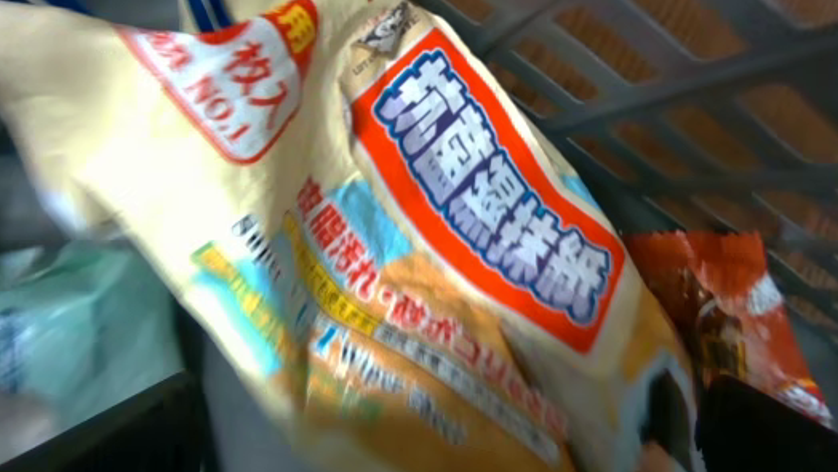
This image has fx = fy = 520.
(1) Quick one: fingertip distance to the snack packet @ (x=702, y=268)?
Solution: Roughly 4.7 in.
